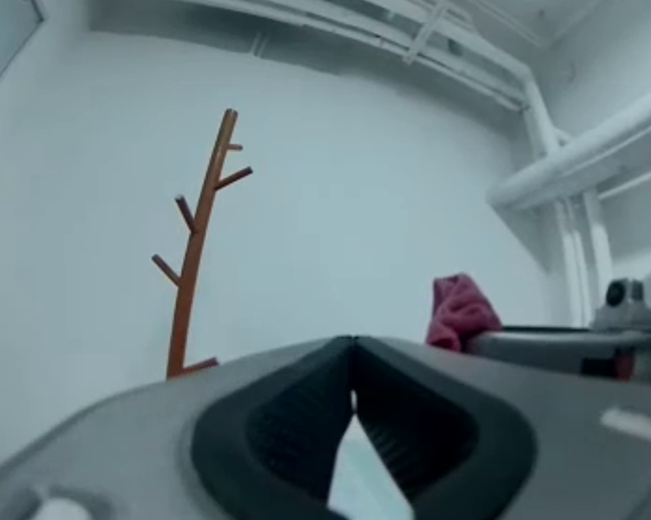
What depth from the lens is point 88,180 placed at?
3.423 ft

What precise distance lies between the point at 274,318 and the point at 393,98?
1526 mm

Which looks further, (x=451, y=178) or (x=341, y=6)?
(x=451, y=178)

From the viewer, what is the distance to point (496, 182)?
176.6cm

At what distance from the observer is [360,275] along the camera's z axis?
1.354 metres

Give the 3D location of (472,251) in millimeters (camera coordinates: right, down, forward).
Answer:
(880, -27, 1585)

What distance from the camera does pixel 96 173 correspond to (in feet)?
3.471

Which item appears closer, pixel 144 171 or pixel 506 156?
pixel 144 171

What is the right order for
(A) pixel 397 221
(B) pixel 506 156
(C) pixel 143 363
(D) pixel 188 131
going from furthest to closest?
(B) pixel 506 156 → (A) pixel 397 221 → (D) pixel 188 131 → (C) pixel 143 363

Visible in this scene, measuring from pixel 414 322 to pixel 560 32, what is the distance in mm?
2305

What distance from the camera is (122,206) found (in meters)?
1.083

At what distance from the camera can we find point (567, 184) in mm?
1180

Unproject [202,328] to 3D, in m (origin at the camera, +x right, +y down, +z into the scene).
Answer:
(-0.494, 0.288, 1.119)

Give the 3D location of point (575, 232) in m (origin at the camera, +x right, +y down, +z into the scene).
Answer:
(1.559, -0.100, 1.409)

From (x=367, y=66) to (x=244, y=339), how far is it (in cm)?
180.9

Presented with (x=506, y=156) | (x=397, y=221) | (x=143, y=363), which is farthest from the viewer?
(x=506, y=156)

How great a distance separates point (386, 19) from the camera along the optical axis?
1193 millimetres

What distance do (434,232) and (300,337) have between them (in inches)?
36.18

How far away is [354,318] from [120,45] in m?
1.995

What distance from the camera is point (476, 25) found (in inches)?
53.18

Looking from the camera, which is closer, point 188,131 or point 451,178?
point 188,131

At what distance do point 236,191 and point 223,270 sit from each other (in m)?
0.362

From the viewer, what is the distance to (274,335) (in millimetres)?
1199
